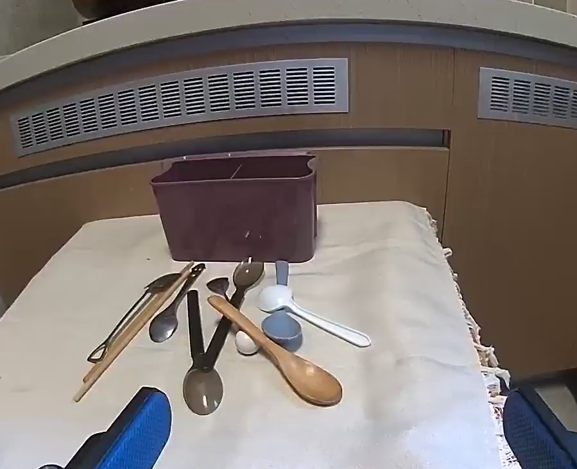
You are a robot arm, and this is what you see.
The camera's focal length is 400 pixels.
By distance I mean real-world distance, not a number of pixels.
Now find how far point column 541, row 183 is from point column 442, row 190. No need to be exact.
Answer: I'd say 18 centimeters.
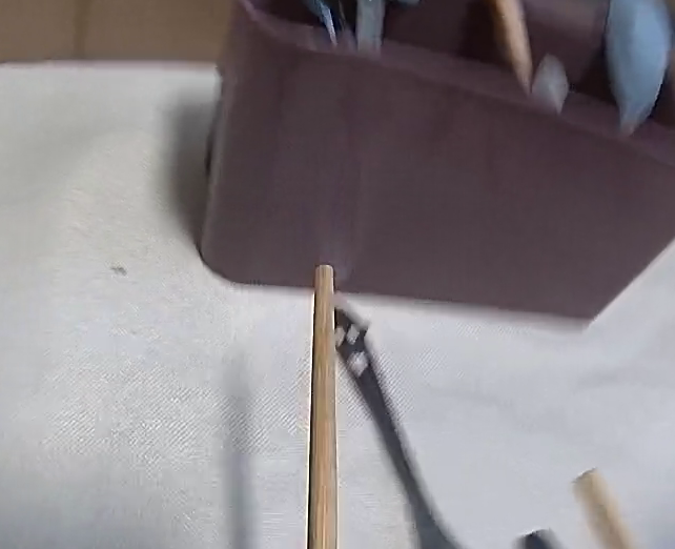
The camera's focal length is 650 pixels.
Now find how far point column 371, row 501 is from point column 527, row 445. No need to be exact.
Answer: I'd say 7 centimeters.
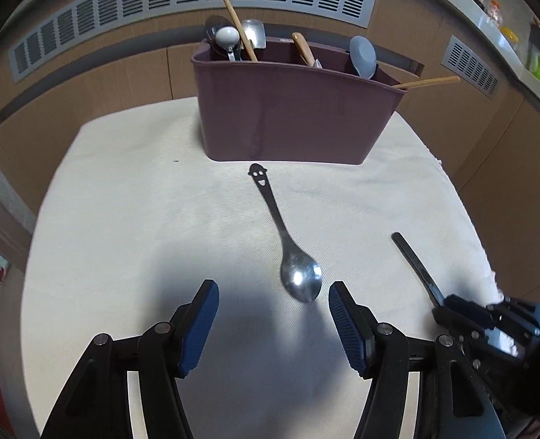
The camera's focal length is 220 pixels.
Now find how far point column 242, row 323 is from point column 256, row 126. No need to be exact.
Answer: I'd say 16 centimeters.
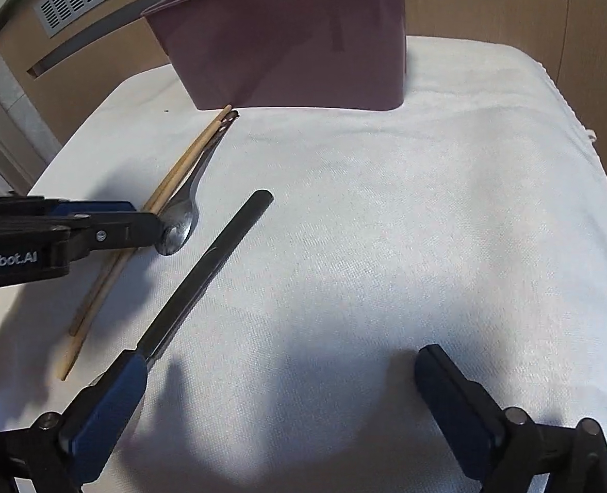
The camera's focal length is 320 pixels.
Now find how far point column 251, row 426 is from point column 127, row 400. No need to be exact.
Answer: I'd say 5 centimeters.
